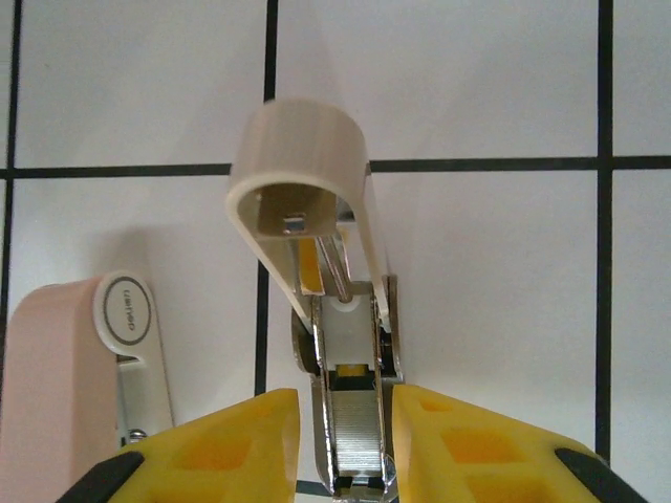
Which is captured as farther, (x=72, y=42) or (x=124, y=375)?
(x=72, y=42)

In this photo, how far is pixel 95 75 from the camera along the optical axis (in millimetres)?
147

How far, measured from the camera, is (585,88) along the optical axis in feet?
0.39

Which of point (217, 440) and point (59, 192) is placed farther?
point (59, 192)

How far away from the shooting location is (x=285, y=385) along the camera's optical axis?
0.13 metres

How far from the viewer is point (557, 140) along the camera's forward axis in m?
0.12

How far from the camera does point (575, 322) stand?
11.6cm

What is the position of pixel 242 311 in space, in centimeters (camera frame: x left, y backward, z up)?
(3.0, -13.4, -1.8)

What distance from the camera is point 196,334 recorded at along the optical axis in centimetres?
13.7

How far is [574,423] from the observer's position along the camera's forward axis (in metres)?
0.12

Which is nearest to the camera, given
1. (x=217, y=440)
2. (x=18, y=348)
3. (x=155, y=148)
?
(x=217, y=440)

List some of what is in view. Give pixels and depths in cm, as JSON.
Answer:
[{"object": "open stapler", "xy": [305, 169], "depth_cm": 5.3}]

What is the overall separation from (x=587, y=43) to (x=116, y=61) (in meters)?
0.15

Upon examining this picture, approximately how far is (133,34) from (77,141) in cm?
4.3

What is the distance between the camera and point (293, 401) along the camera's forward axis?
8.4cm

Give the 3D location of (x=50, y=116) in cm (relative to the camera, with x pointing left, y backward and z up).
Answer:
(10.4, -15.0, 5.1)

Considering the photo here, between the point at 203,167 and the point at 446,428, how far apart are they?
10.9 centimetres

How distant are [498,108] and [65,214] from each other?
0.492ft
